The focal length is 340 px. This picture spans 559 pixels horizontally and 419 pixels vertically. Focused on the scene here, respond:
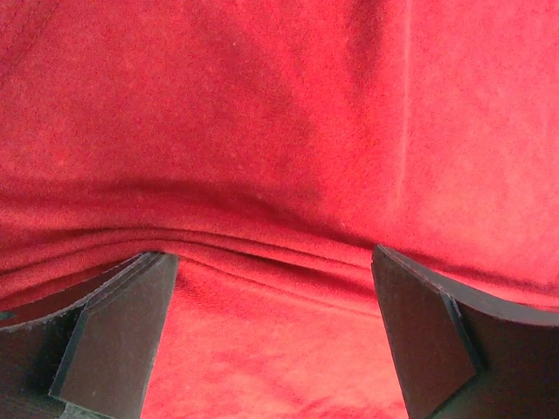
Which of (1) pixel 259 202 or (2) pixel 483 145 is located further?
(2) pixel 483 145

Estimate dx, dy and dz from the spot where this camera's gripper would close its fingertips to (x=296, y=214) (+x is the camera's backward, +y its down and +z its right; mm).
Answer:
(-11, -17, 11)

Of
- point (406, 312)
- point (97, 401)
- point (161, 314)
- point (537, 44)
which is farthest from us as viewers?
point (537, 44)

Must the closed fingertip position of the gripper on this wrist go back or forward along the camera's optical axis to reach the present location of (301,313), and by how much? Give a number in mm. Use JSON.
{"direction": "forward", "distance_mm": 40}

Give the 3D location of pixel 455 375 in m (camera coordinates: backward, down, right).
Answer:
(-0.081, 0.039, 0.042)

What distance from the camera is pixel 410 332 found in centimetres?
10.9

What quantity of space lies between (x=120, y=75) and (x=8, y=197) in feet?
0.189

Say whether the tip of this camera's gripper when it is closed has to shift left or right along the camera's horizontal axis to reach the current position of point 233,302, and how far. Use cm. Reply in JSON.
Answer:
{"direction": "left", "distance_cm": 1.9}

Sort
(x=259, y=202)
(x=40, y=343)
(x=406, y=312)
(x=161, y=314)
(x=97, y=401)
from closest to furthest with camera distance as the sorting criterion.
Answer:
1. (x=40, y=343)
2. (x=97, y=401)
3. (x=406, y=312)
4. (x=161, y=314)
5. (x=259, y=202)

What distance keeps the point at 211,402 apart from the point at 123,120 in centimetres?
16.2

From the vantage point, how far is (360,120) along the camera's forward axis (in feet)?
0.499

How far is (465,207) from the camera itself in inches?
8.19

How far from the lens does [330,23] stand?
134mm

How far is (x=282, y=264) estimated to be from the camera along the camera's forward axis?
170 mm

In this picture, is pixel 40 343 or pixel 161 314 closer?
pixel 40 343

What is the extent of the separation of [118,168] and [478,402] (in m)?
0.130

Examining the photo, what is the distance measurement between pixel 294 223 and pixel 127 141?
0.261 feet

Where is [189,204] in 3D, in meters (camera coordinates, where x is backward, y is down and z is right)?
(-0.141, -0.003, -0.037)

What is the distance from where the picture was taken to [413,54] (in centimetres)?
15.2

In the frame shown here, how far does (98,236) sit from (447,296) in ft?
0.400

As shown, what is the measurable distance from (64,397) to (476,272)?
9.97 inches

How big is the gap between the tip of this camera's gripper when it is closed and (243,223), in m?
0.018

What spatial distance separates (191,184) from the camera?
0.457ft

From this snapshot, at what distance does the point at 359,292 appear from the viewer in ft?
0.628

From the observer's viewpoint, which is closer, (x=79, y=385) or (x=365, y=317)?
(x=79, y=385)

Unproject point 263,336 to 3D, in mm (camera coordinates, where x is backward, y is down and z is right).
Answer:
(-188, 69, -9)

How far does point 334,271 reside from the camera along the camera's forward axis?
18.0cm
